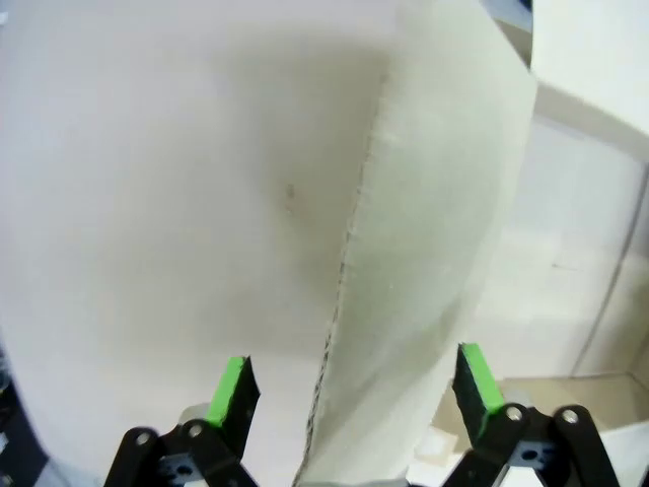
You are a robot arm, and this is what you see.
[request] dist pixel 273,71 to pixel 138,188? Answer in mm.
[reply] It's about 132mm.
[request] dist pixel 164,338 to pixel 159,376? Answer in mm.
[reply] It's about 47mm.
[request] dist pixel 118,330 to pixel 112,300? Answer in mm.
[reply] It's about 30mm.
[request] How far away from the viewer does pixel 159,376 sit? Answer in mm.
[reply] About 308mm from the camera.
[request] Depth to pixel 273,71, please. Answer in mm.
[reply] It's about 232mm away.
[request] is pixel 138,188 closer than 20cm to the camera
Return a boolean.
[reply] False
